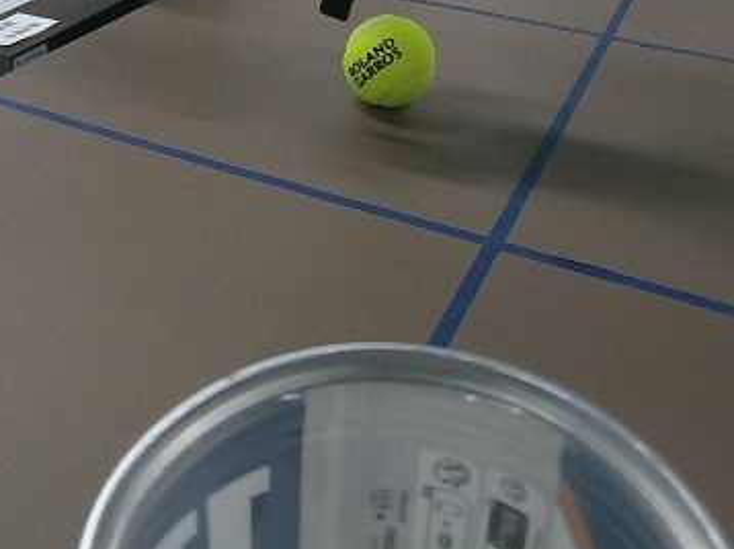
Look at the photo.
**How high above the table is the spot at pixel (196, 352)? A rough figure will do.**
0mm

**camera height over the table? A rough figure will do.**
306mm

